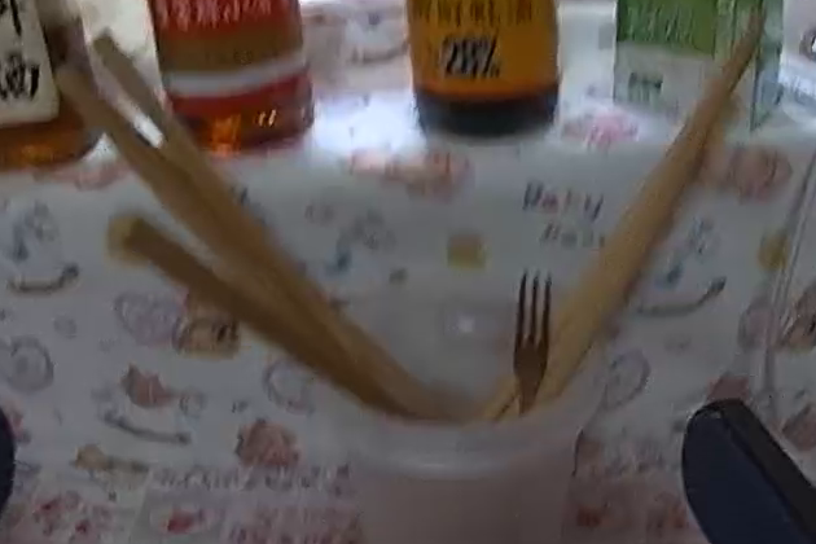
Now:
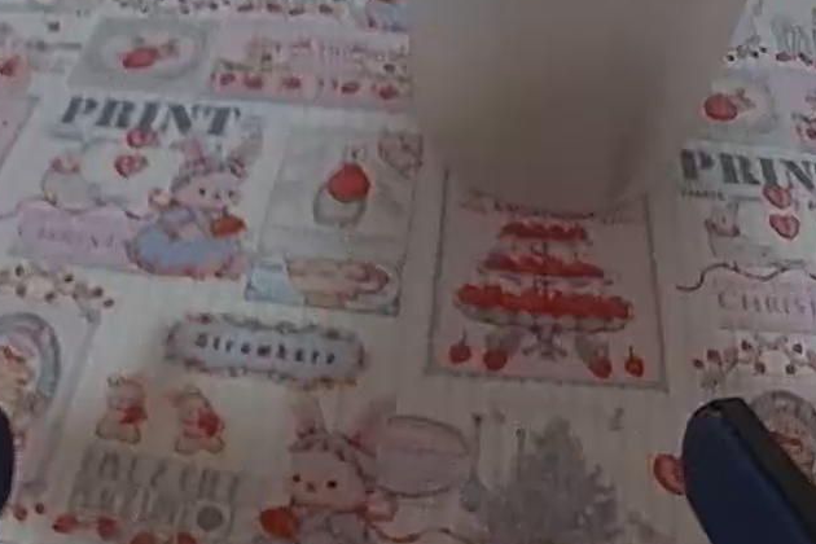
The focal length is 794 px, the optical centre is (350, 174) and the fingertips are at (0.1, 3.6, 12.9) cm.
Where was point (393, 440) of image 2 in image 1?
out of view
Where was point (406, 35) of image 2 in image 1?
[362, 500]
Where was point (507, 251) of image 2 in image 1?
out of view
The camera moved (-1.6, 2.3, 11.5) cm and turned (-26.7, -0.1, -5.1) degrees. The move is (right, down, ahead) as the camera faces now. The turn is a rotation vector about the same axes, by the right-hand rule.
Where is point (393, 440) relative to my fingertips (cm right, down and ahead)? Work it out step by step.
Match in image 1: out of view, so can't triangulate
Estimated depth ≈ 15.4 cm
Right of the camera ≈ 0.9 cm
Down from the camera ≈ 5.4 cm
Offset = (right, down, depth) - fingertips = (0.9, 5.4, 15.4) - (0.1, 3.6, 12.9) = (0.8, 1.8, 2.5) cm
Between the fingers? no
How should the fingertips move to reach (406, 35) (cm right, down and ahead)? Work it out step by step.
Match in image 1: (362, 500)
Lens distortion: too large to triangulate
Estimated depth ≈ 23.7 cm
Right of the camera = (x - centre x) · depth / focal length = (406 - 350) · 23.7 / 794 = 1.7 cm
Down from the camera = (y - centre y) · depth / focal length = (35 - 174) · 23.7 / 794 = -4.1 cm
Offset = (right, down, depth) - fingertips = (1.7, -4.1, 23.7) - (0.1, 3.6, 12.9) = (1.6, -7.7, 10.8) cm
Between the fingers? no
